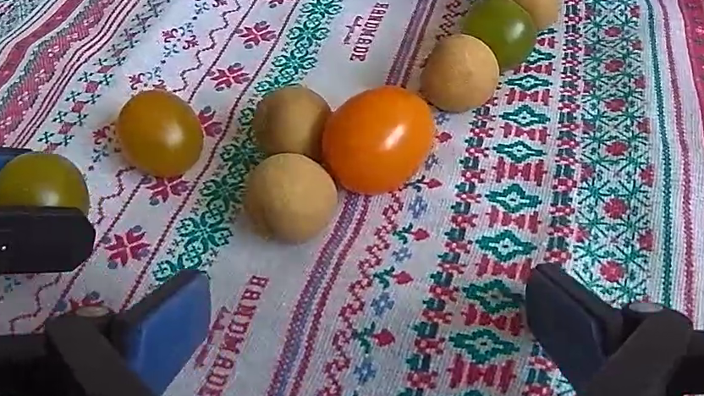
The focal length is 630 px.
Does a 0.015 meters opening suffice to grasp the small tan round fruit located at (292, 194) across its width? no
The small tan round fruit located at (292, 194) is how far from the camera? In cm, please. 17.8
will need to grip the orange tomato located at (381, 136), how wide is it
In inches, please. 1.4
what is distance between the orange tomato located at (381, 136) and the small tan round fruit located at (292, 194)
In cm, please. 3.1
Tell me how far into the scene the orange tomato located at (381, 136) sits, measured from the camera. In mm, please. 184
